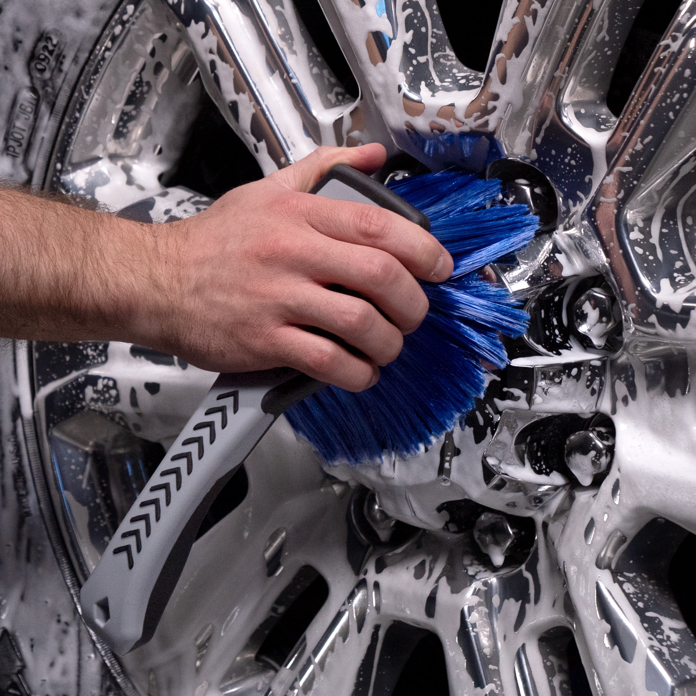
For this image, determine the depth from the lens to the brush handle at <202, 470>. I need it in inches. Its depth is about 19.0 in.
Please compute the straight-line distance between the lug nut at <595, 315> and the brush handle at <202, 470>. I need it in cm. Best guess: 18.4 cm.
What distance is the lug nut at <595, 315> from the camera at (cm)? It's about 48.8 cm away.
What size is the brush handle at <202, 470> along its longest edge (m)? About 0.233 m, I think.
